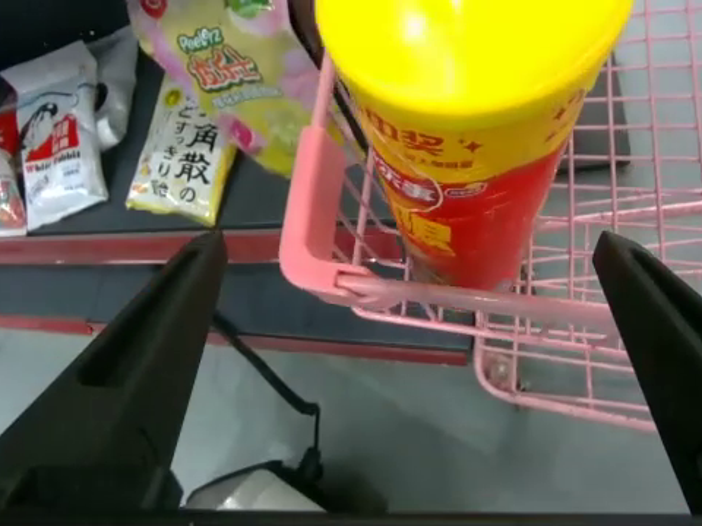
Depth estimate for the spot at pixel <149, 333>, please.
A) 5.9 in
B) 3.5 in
B
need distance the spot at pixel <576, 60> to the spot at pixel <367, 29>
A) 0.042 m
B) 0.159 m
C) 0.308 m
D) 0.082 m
A
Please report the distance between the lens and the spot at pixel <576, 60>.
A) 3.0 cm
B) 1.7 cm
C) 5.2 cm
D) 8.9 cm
D
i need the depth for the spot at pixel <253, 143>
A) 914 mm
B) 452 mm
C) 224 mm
B
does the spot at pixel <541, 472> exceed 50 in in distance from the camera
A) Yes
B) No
B
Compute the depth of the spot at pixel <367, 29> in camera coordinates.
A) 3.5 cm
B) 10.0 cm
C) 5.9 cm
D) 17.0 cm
B
